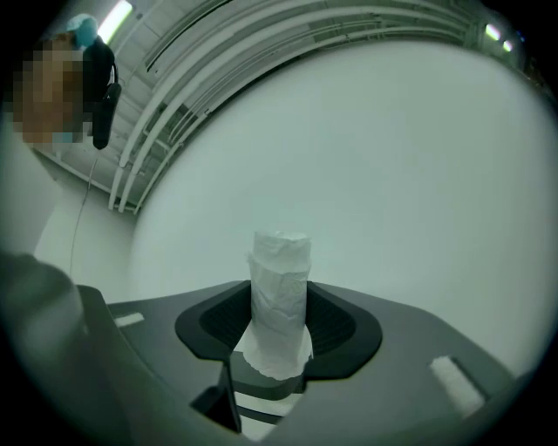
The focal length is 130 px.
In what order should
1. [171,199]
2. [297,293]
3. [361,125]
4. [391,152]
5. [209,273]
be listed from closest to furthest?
[297,293] → [391,152] → [361,125] → [209,273] → [171,199]

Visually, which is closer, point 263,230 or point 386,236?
point 386,236

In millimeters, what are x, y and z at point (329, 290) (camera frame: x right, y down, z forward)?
(35, 51, 86)

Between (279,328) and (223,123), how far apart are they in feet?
3.058

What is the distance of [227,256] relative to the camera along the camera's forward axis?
10.79 inches

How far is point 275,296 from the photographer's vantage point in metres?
0.091

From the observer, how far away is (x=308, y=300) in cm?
9.5

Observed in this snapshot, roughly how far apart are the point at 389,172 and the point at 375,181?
0.031 metres

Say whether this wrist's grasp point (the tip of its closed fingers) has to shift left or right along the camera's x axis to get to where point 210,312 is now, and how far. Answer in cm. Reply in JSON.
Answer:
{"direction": "left", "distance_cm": 3.1}

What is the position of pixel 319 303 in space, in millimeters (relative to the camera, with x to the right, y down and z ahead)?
(27, 59, 81)

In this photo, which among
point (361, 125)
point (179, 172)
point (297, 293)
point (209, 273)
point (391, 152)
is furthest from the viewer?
point (179, 172)

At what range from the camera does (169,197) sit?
0.648m

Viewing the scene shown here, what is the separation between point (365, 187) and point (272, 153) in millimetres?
238

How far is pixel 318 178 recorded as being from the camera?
23.2 cm

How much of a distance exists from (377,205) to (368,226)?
0.120 feet

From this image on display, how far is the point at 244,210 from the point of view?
29.4 cm

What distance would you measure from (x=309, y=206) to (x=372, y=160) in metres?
0.143

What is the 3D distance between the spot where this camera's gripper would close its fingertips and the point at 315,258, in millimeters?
103

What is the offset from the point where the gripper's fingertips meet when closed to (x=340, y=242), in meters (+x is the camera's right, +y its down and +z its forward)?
(0.095, -0.020, 0.074)

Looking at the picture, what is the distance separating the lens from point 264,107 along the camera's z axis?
1.535ft

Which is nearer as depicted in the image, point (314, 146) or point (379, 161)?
point (379, 161)

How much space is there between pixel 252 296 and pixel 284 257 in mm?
44

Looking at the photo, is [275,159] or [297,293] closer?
[297,293]

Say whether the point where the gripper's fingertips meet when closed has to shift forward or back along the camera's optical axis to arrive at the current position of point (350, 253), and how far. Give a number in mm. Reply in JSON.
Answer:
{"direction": "forward", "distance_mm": 64}

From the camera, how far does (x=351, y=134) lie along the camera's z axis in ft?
0.748

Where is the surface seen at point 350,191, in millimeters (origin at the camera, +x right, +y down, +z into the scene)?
(113, -47, 197)

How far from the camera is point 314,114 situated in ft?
0.992
